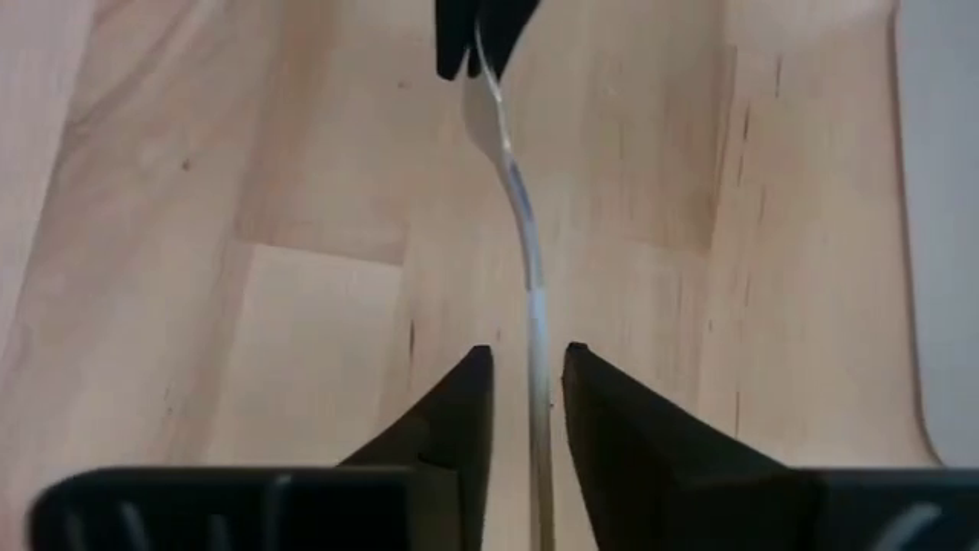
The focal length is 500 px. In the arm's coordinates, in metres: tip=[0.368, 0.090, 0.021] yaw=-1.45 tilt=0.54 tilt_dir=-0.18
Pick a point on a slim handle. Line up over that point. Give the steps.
Slim handle: at (526, 262)
Where the gripper would land: (505, 361)
Offset right in the image ≈ 0.006 m
Offset up in the image ≈ 0.028 m
Image right, in the arm's axes = (cos(yaw), sin(yaw)) = (cos(-1.45), sin(-1.45)) = (0.121, -0.993)
Image up, in the arm's axes = (-sin(yaw), cos(yaw)) = (0.993, 0.121)
Move = offset right × image right + offset up × image up = 0.006 × (0.121, -0.993) + 0.028 × (0.993, 0.121) = (0.029, -0.003) m
Goal = tip + move = (0.368, 0.090) + (0.029, -0.003) = (0.397, 0.087) m
Distance to move = √(0.029² + (-0.003)²) = 0.029 m
Lined up already (within 0.02 m)? 0.029 ≥ 0.02, so no
